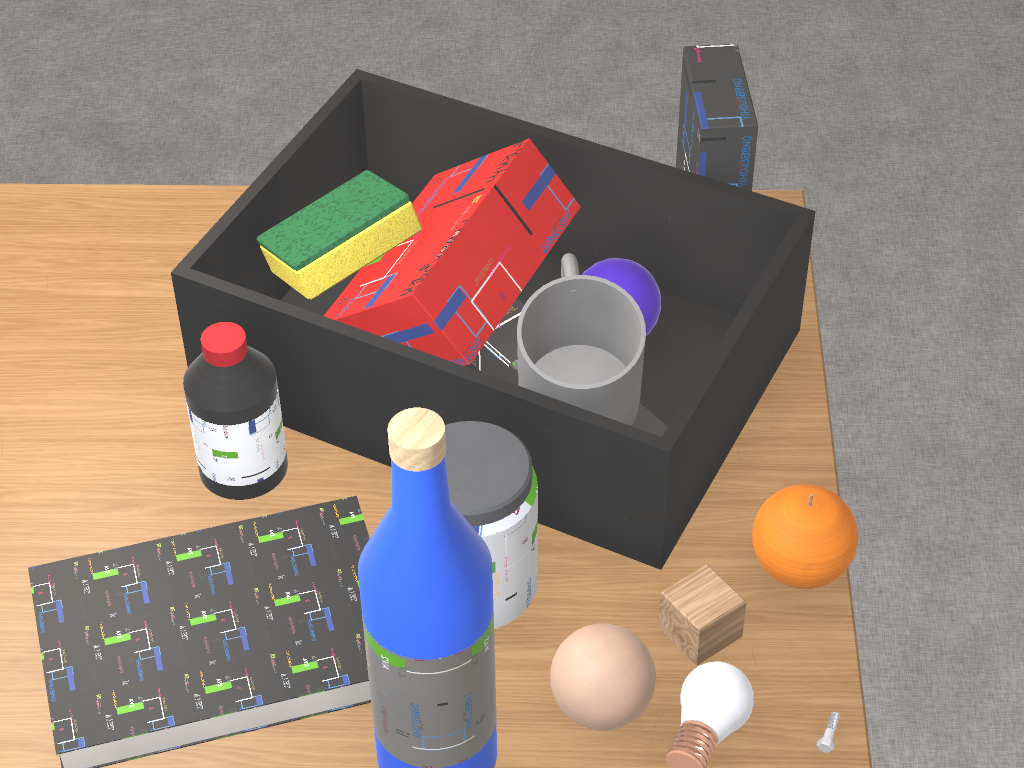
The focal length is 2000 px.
point-to-point distance the bolt at (829, 733)–the book at (203, 634) = 0.4 meters
larger camera distance the ball at (603, 677) or the point at (561, 119) = the point at (561, 119)
closer: the point at (693, 335) or the bolt at (829, 733) = the bolt at (829, 733)
depth of the book at (203, 634) = 1.3 meters
greater camera distance (the point at (417, 430), the bottle at (235, 415)) = the bottle at (235, 415)
the point at (320, 738) distance to camera = 1.3 meters
the point at (254, 156) depth beyond the point at (126, 537) = 1.3 meters
lens-to-point at (493, 97) distance = 2.8 meters
